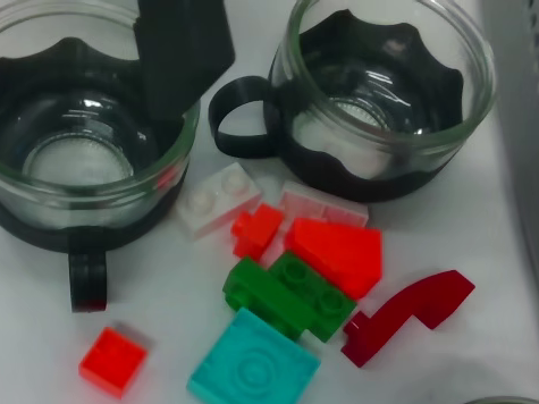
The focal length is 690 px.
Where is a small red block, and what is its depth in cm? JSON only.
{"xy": [112, 361], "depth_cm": 21.0}
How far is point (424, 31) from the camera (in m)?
0.252
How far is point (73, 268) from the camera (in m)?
0.209
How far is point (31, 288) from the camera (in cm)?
22.8
